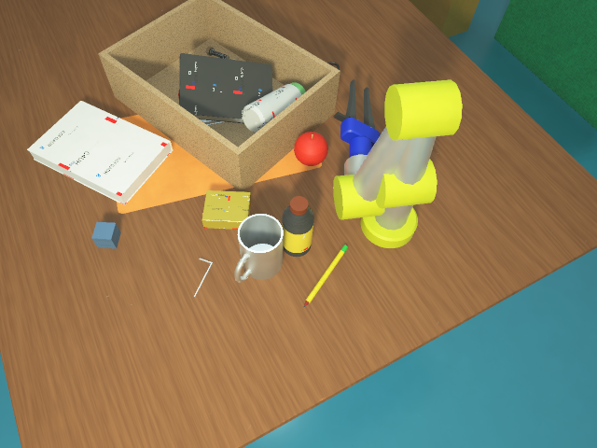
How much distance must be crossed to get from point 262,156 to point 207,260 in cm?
23.0

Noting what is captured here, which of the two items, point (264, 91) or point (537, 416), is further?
point (537, 416)

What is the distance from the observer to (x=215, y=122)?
1.06 m

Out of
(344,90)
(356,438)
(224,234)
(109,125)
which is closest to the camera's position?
(224,234)

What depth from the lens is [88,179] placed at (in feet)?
3.06

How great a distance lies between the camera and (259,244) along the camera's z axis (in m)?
0.90

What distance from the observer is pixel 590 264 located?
5.587ft

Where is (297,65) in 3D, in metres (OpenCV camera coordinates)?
(-0.003, -0.345, 1.052)

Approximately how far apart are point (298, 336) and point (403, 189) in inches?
11.92

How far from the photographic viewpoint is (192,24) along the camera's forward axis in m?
1.13

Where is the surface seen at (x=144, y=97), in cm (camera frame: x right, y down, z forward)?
(-31.5, -25.8, 98.2)

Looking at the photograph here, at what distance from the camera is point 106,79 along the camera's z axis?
3.683ft

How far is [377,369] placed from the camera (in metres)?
0.80

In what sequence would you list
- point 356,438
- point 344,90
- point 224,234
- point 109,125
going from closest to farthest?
point 224,234
point 109,125
point 344,90
point 356,438

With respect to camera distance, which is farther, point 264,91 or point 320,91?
point 264,91

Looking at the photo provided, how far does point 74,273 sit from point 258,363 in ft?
1.22

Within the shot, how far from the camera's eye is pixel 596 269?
5.558ft

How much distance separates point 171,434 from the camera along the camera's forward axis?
0.73 metres

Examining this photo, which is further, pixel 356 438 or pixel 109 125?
pixel 356 438

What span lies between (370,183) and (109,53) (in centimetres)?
61.8

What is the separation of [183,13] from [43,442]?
893 millimetres

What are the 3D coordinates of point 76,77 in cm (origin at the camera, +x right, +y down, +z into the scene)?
(-51.9, -34.3, 112.4)

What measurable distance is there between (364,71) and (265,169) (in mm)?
390
